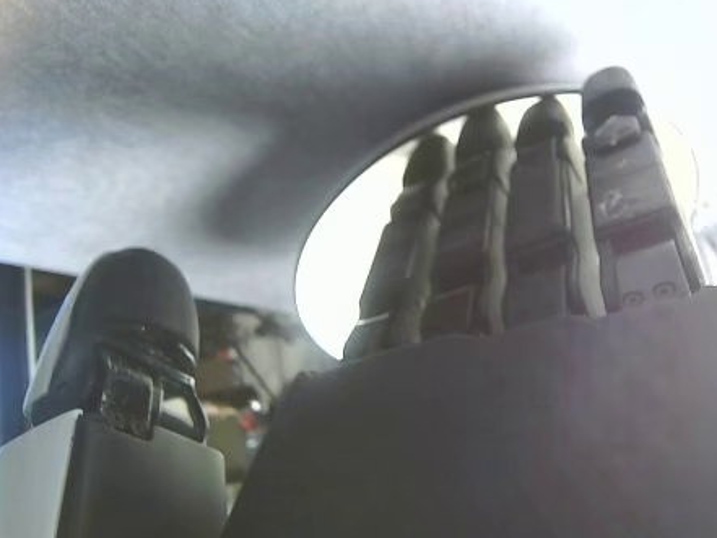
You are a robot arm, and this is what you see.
Q: Where along the depth axis is pixel (182, 56), counting from the camera?
A: roughly 14 cm
Q: please estimate depth for pixel (181, 2)
A: roughly 12 cm
Q: Pixel (626, 20) is how far from the camera?
A: roughly 15 cm
Q: Find the distance between pixel (277, 182) and the camera.
A: roughly 23 cm
